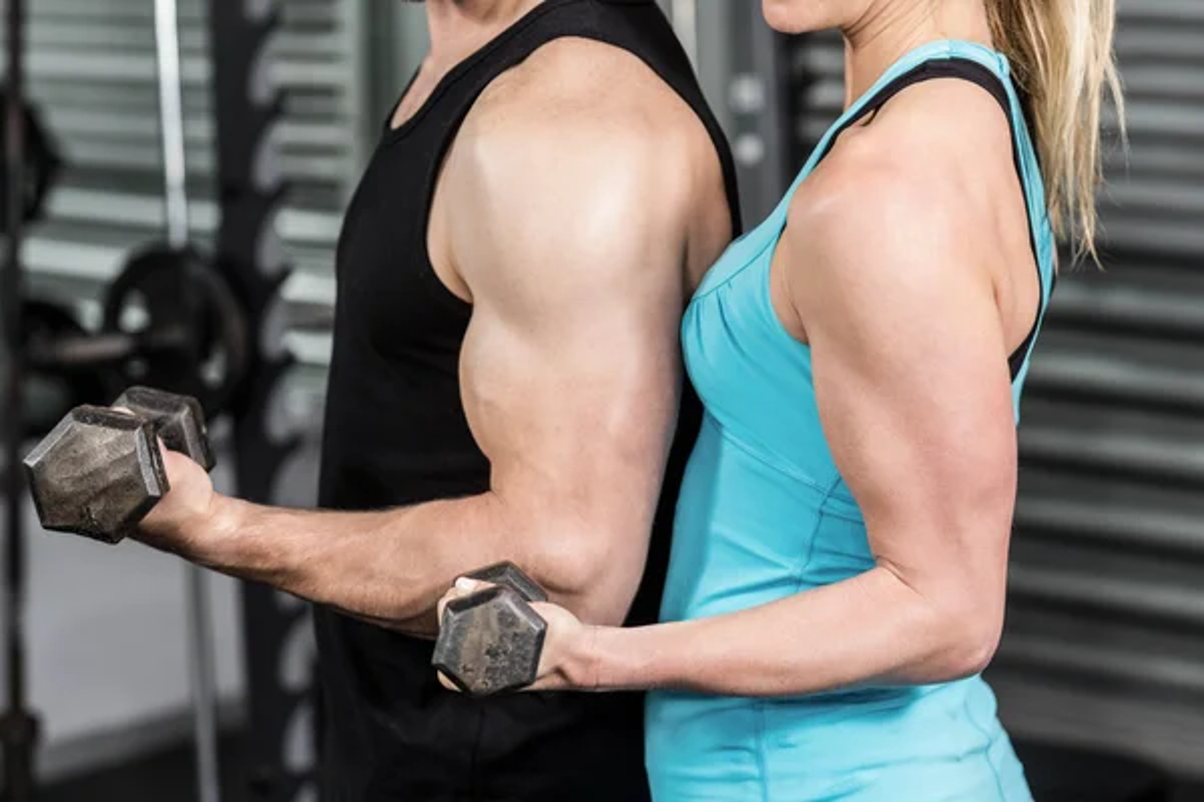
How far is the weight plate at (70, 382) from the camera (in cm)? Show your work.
Endpoints: (33, 297), (36, 438)
True size ≈ 21.0 cm
Apparent size = sqrt((36 - 33)^2 + (438 - 297)^2) = 141 px
Focal length ≈ 2950 px
Depth = focal length * true size / apparent size = 2950 * 21.0 / 141 = 439.4 cm
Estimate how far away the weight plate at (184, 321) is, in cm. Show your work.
Endpoints: (207, 259), (207, 416)
True size ≈ 22.3 cm
Apparent size = 416 - 259 = 157 px
Depth = focal length * true size / apparent size = 2950 * 22.3 / 157 = 419.0 cm
